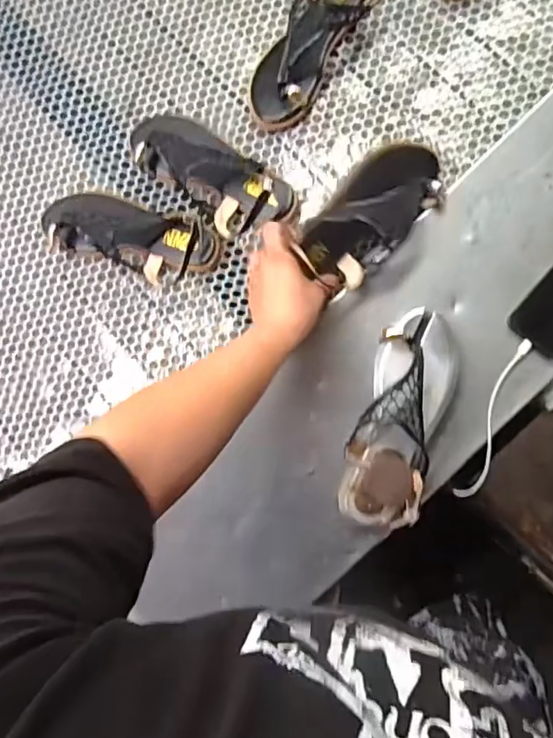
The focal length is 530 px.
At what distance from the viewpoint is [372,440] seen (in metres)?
0.593

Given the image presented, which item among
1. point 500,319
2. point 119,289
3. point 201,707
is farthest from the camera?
point 119,289

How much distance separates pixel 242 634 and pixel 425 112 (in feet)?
2.123

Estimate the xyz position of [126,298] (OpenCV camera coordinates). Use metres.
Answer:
(-0.199, -0.094, 0.704)

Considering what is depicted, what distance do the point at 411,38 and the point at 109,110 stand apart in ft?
1.348

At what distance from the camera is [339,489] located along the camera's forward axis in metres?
0.615

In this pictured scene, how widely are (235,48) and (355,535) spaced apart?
2.120ft

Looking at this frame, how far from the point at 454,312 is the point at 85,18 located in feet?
2.113

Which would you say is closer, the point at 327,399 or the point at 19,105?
the point at 327,399

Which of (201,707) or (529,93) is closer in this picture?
(201,707)

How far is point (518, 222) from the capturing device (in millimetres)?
617

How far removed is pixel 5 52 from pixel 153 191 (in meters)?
0.306

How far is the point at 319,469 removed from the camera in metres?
0.639

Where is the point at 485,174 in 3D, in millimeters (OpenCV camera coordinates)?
(248, -230, 627)

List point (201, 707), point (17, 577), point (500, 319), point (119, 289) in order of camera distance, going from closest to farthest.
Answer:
point (201, 707)
point (17, 577)
point (500, 319)
point (119, 289)

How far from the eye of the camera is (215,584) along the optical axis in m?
0.618

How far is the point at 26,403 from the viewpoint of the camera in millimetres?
713

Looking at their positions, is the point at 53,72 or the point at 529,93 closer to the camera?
the point at 529,93

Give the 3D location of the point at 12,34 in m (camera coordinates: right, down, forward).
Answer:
(-0.374, -0.475, 0.751)

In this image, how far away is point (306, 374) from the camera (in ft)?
2.067

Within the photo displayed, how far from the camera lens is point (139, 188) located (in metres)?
0.715

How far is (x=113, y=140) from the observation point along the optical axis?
720mm

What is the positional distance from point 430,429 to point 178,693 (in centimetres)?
45.3
